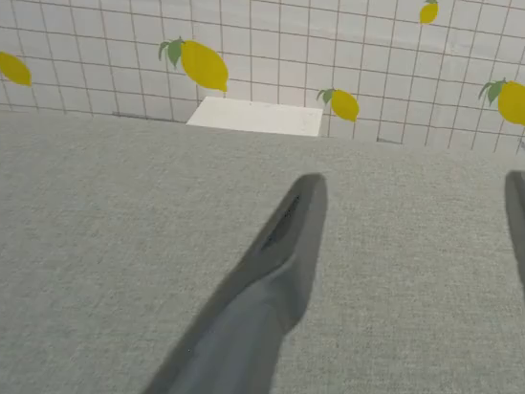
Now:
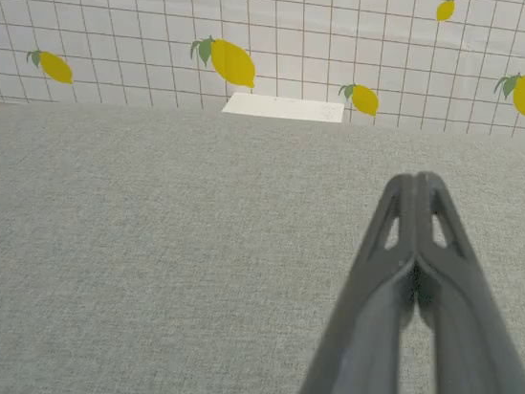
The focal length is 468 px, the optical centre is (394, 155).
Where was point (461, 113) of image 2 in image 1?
[444, 119]
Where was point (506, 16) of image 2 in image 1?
[491, 20]
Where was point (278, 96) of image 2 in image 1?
[253, 100]
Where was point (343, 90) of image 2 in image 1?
[322, 95]
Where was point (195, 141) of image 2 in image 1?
[148, 160]
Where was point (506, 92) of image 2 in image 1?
[490, 98]
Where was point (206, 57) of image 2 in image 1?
[175, 59]
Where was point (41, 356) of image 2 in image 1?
out of view
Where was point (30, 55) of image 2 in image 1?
out of view
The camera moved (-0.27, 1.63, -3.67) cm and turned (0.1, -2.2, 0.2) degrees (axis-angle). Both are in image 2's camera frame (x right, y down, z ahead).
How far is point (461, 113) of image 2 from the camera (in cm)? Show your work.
In image 1: (444, 119)
Lens distortion: small
Without the rotation = (444, 119) rotated by (-0.1, 2.2, -0.2) degrees = (462, 119)
Parallax in y = 119 - 113 = 6 px, too small to triangulate
Depth ~ 96.7 cm
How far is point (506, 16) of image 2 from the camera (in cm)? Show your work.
In image 1: (491, 20)
Lens distortion: small
Without the rotation = (491, 20) rotated by (-0.1, 2.2, -0.2) degrees = (509, 19)
Parallax in x = 509 - 506 = 3 px, too small to triangulate
Depth ~ 86.5 cm
